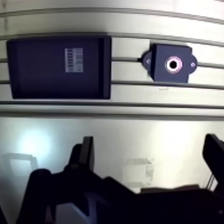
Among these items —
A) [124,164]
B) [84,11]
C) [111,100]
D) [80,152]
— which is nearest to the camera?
[80,152]

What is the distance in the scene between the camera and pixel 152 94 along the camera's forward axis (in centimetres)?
49.2

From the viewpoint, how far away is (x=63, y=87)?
0.473 meters

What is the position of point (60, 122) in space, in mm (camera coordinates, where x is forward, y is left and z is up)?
(502, 113, -23)

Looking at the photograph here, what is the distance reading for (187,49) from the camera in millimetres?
426

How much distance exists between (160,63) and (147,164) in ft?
0.851

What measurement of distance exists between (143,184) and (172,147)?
5.26 inches

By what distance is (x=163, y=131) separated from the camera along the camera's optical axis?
20.56 inches

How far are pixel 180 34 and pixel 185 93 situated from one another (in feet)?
0.440

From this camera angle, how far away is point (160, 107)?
0.508m

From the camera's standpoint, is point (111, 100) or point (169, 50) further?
point (111, 100)

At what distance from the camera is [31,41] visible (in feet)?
1.401

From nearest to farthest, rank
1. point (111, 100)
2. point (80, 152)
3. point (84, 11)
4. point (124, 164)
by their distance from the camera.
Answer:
1. point (80, 152)
2. point (84, 11)
3. point (111, 100)
4. point (124, 164)

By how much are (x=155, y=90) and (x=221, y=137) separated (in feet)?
0.721

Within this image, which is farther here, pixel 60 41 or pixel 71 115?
pixel 71 115

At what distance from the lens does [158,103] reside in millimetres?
501

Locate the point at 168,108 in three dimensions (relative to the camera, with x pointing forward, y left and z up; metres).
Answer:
(0.509, -0.127, 0.009)

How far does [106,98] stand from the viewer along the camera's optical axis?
1.514ft

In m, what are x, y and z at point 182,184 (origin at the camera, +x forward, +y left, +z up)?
(0.599, -0.200, -0.203)

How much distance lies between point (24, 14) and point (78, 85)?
19.2 cm

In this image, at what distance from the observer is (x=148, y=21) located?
1.389 feet

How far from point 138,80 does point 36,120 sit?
0.242m

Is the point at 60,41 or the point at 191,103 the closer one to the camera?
the point at 60,41
